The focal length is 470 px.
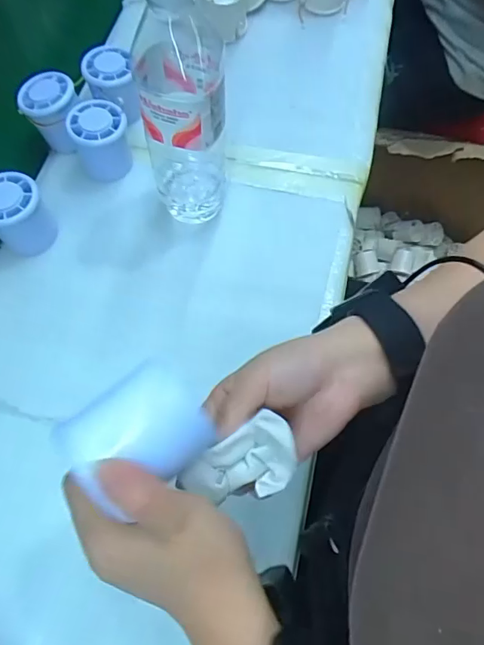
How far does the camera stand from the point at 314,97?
1.822 ft

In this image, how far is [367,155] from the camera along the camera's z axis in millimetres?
527

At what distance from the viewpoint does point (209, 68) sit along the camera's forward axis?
1.209ft

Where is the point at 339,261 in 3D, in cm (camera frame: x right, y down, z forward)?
(9.5, -5.9, 46.3)

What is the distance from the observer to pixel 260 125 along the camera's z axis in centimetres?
53.9

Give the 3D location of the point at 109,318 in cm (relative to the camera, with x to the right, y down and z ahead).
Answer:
(-12.2, -0.4, 43.4)

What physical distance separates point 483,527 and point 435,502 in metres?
0.017

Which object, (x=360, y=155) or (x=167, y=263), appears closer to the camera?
(x=167, y=263)

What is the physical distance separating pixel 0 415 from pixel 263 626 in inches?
11.21

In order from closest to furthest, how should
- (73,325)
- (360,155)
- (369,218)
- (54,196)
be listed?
(73,325) → (54,196) → (360,155) → (369,218)

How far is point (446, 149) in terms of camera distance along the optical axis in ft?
3.060

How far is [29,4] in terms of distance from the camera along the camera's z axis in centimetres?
126.0

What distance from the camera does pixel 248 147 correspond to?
1.703ft

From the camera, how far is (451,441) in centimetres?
15.3

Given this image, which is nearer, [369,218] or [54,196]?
[54,196]

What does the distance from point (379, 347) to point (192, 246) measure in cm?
25.2

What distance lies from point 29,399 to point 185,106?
0.879 feet

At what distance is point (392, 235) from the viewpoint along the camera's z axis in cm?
116.0

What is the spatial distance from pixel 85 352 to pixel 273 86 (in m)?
0.361

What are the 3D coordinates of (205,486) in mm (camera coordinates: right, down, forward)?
(-18, 82, 238)

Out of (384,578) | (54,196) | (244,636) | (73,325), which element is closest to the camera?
(384,578)

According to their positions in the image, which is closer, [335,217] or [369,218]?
[335,217]

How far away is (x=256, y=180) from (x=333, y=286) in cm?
14.2
